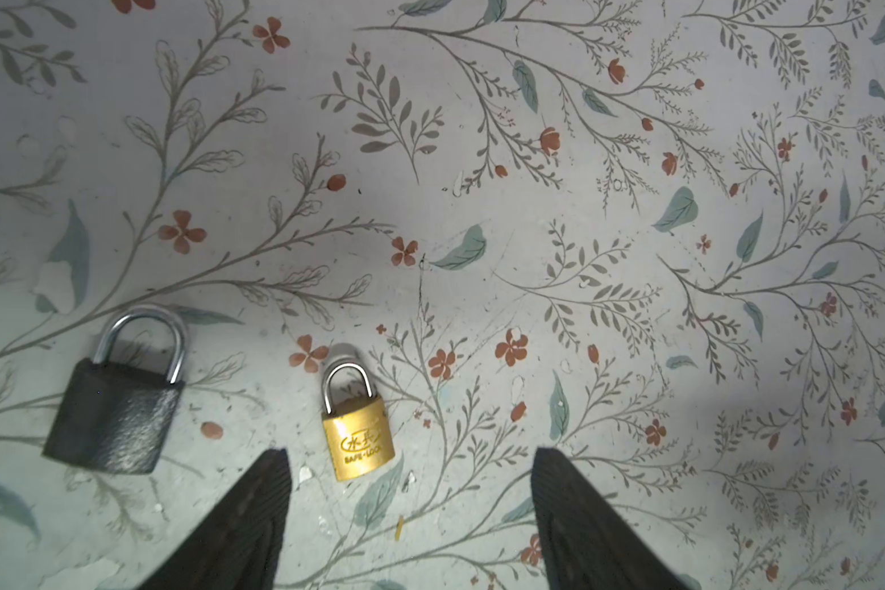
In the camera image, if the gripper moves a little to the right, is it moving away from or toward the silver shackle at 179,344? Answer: away from
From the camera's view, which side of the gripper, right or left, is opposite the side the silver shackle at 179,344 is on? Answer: right
